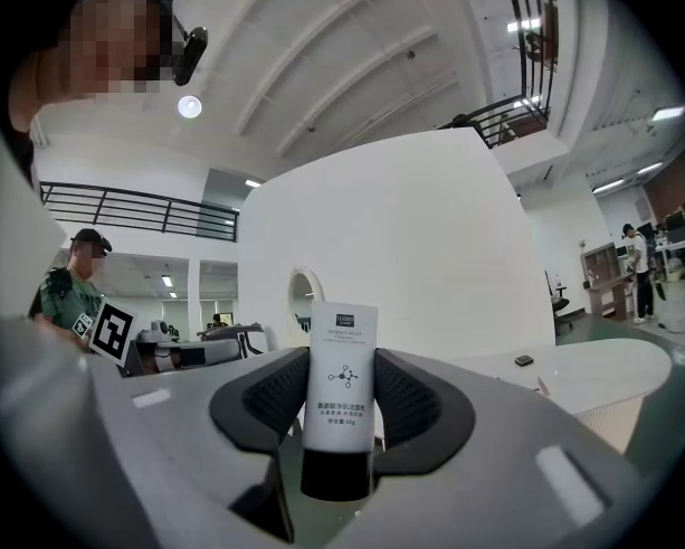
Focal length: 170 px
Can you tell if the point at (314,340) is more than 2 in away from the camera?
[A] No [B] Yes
[B]
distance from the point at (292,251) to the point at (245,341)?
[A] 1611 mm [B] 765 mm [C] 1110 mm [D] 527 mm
[C]
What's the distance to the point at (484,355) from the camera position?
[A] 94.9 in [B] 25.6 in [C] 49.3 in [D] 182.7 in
[B]
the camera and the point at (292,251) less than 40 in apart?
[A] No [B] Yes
[A]
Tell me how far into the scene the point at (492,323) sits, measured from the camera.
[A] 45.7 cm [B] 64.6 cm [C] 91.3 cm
[B]
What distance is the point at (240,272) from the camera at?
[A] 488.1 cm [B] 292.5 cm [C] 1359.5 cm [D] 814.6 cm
[B]
